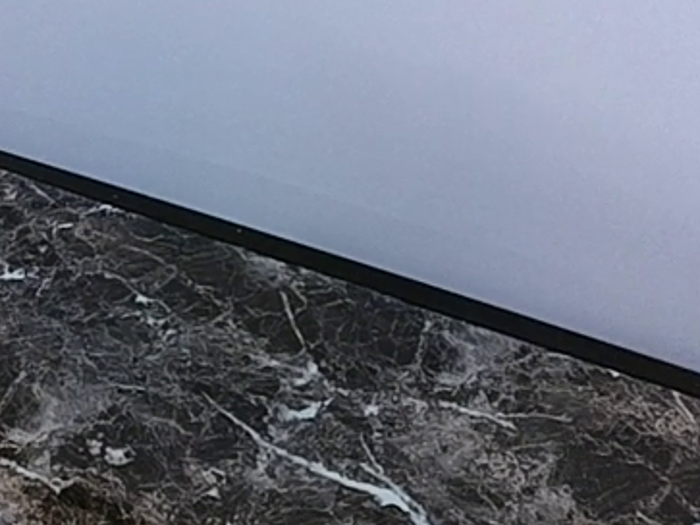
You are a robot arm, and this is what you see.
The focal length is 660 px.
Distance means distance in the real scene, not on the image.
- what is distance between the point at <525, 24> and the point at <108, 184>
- 33.7 cm
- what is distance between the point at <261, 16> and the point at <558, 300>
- 26.3 cm
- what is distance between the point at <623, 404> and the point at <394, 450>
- 15.4 cm
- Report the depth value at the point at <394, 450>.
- 35.6 cm
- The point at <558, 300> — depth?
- 43.3 cm
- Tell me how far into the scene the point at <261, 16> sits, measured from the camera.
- 35.6 cm
